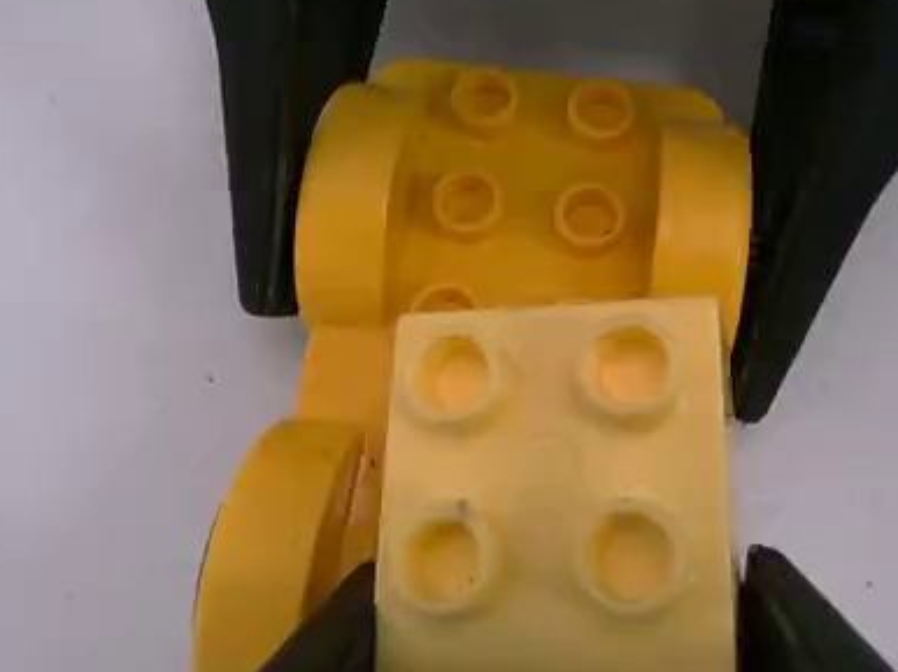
Aiming the tool tip at the pale yellow four-stud block at x=554, y=461 without moving forward requires 0.00 m to the left and 0.02 m up.
